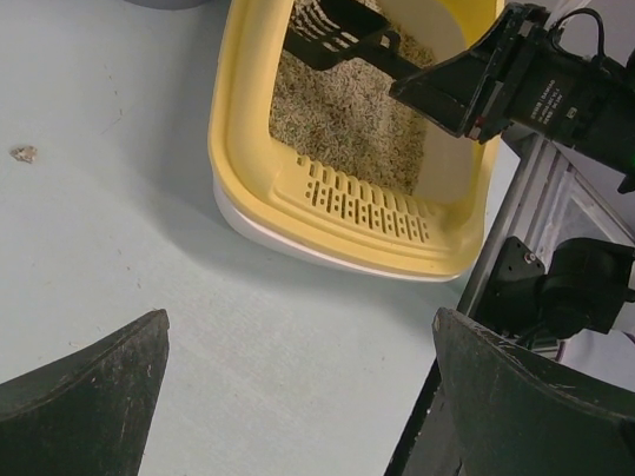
Query: Compute the depth of the spot at 396,169 in camera coordinates. Reply in plain English.
Result: From where the picture was taken, the spot at 396,169 is about 20.6 inches away.
Query: Please compute the straight-line distance between the spot at 488,271 and the spot at 210,68. Reply in plain English.
Result: The spot at 488,271 and the spot at 210,68 sit about 15.3 inches from each other.
Query: I'd like to know how much farther the spot at 210,68 is than the spot at 166,223 from where the camera is. Reply in plain English.
Result: The front-to-back separation from the spot at 166,223 back to the spot at 210,68 is 2.6 inches.
Query: How long would a straight line from the spot at 166,223 to the spot at 396,169 be? Reply in plain English.
Result: The direct distance between the spot at 166,223 and the spot at 396,169 works out to 10.4 inches.
Query: The spot at 553,131 further away than the spot at 203,169?
Result: No.
Query: In terms of distance from the camera, does the spot at 172,137 exceed the spot at 488,271?
Result: No.
Query: Length of the straight line joining the spot at 553,131 and the spot at 203,169? Reply in plain English.
Result: The segment joining the spot at 553,131 and the spot at 203,169 has a length of 11.3 inches.
